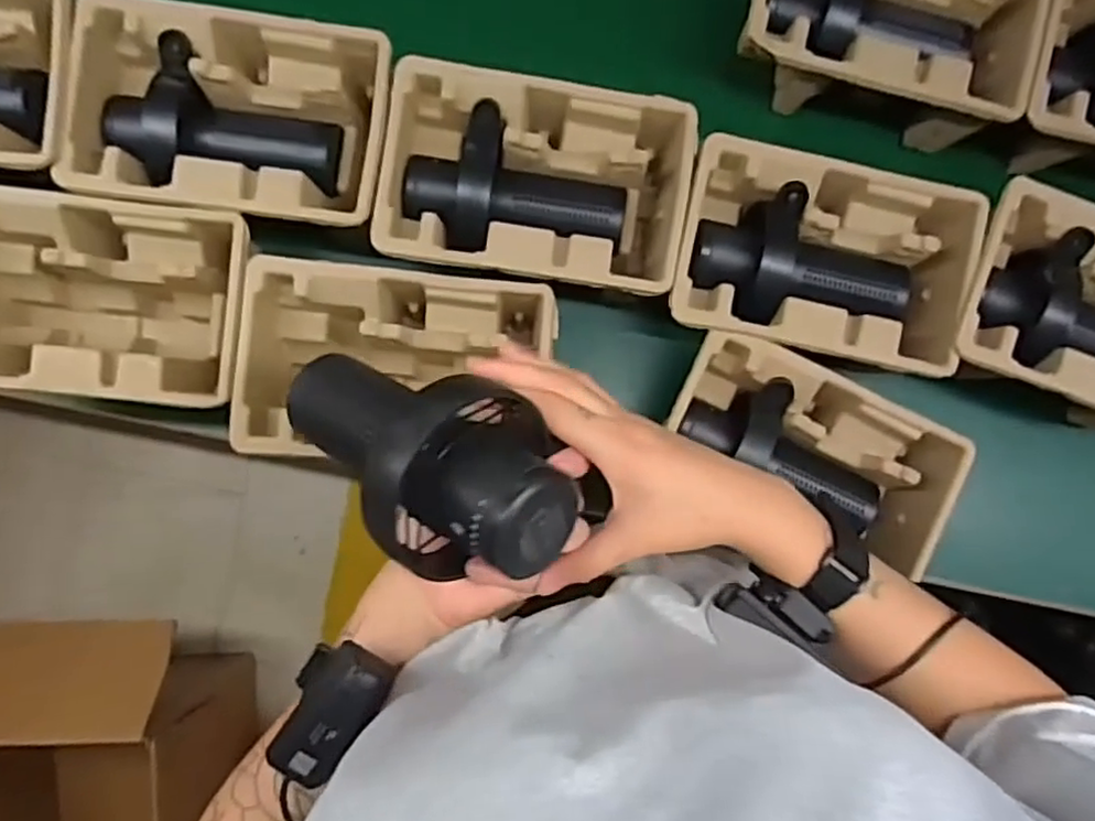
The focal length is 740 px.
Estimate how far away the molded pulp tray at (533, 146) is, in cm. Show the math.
Opposite edges: (383, 152), (688, 202)
Real size ≈ 25.0 cm
Size in the image = √((688 − 383)² + (202 − 152)²) = 309 px
Distance from the camera = focal length × real size ÷ size in the image = 740 × 25.0 ÷ 309 = 59.9 cm
